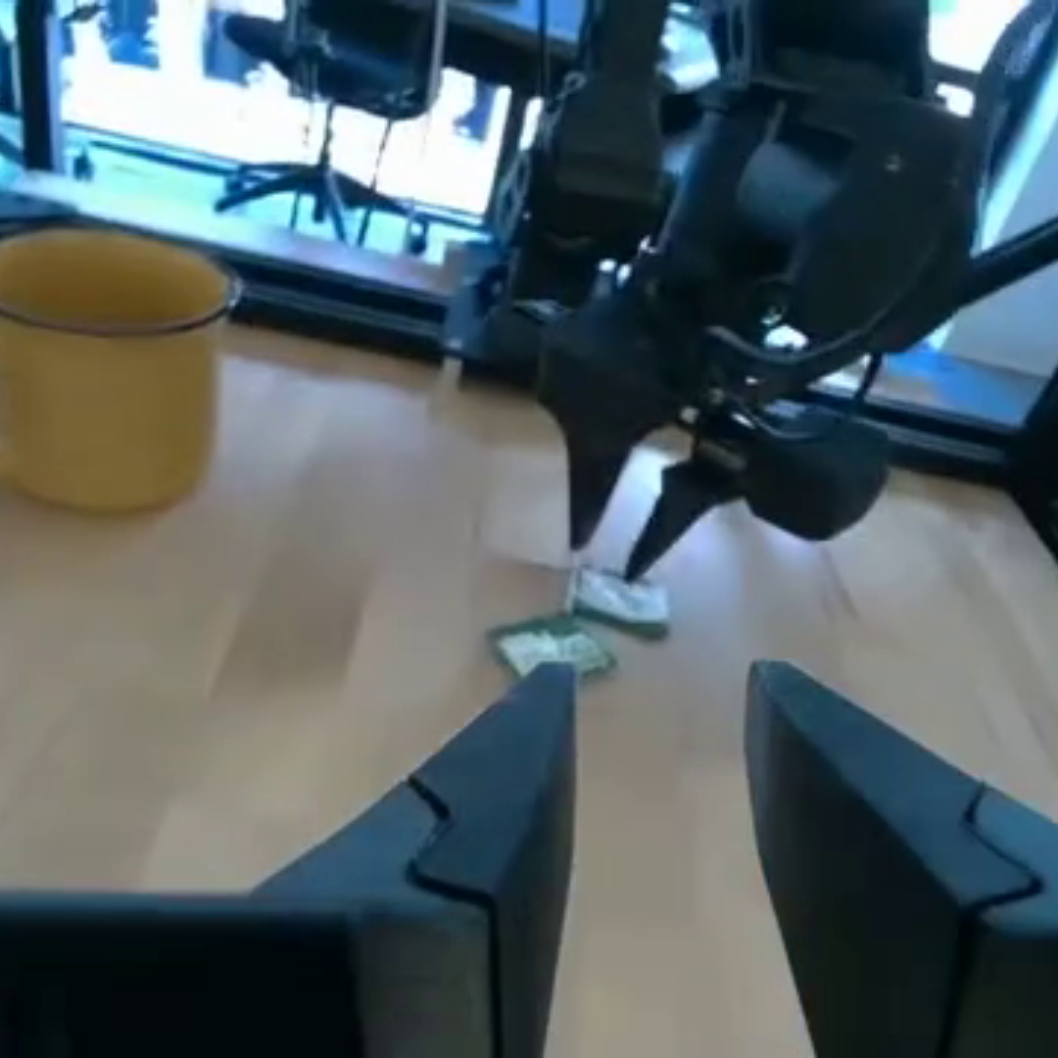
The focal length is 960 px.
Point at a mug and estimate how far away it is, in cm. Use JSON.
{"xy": [86, 336], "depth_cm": 37.4}
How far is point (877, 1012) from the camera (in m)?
0.070
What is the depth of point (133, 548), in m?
0.417
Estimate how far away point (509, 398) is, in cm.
61.7
